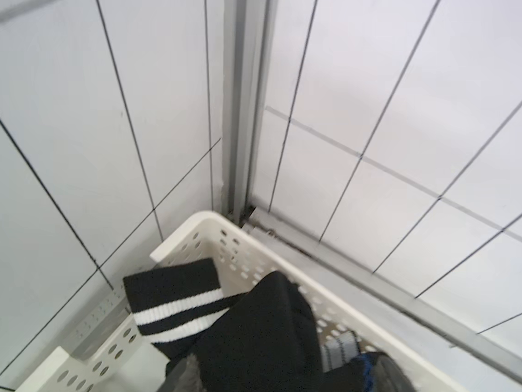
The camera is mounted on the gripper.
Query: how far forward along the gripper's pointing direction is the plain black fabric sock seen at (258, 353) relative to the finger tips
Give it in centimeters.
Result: Estimated 8.5 cm.
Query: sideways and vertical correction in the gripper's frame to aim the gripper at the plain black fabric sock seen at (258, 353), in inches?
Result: It's 0.5 in left and 4.0 in down.
